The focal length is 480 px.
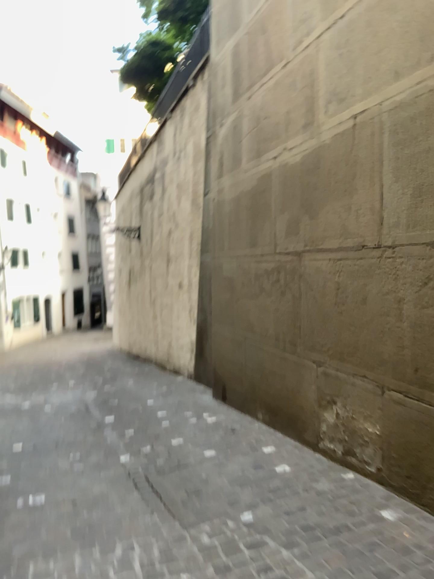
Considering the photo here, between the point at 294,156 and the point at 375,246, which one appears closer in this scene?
the point at 375,246

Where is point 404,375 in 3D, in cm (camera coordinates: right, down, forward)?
(110, 54, 283)

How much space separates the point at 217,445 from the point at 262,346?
1.08 m

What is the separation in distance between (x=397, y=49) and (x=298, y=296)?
75.5 inches

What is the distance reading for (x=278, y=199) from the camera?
421cm

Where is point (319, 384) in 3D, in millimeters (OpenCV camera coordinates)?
(796, 785, 3750)

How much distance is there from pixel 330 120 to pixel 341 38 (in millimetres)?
520

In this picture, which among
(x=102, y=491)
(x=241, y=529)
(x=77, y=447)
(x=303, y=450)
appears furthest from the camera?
(x=77, y=447)

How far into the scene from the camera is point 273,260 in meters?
4.37

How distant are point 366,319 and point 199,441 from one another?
2.04m

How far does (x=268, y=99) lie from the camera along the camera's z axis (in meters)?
4.33

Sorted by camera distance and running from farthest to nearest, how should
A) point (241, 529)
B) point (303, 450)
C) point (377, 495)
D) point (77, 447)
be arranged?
point (77, 447) → point (303, 450) → point (377, 495) → point (241, 529)

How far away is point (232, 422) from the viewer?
15.9ft

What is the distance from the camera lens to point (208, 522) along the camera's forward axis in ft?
9.14

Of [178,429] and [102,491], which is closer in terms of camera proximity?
[102,491]

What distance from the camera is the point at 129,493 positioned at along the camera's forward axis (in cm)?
331

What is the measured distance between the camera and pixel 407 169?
106 inches

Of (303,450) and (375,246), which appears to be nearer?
(375,246)

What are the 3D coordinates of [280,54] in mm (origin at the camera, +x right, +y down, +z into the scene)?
(548, -1952, 4129)

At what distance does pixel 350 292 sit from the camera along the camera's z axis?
328cm

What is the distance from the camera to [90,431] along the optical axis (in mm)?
4969

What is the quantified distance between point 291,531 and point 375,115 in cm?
244

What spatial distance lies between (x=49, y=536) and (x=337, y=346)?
2.18 meters
